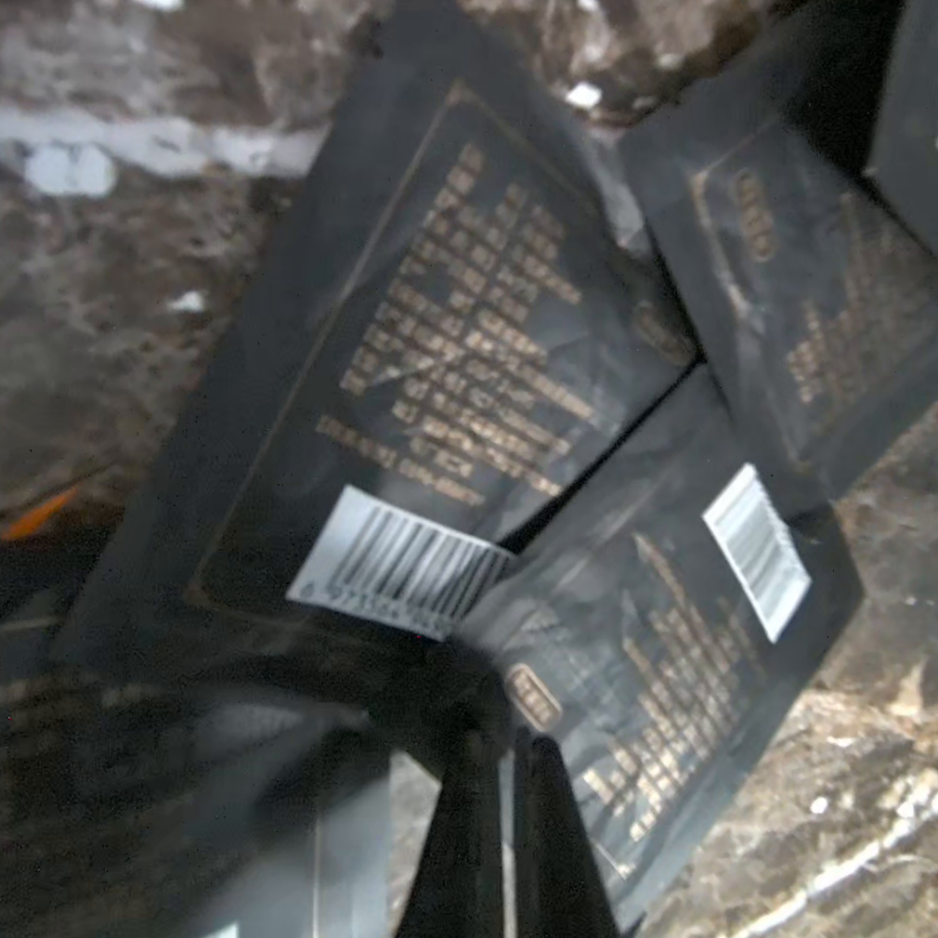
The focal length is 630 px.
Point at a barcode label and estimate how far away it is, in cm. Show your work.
Location: (394, 567)
Edges: (380, 623), (423, 518)
Span in pixels = √((423 − 380)² + (623 − 518)²) = 113 px
Real span ≈ 1.6 cm
Depth = focal length × real span / span in pixels = 630 × 1.6 / 113 = 8.9 cm
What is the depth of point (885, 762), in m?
0.16
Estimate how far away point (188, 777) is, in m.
0.08
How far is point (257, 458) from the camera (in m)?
0.08
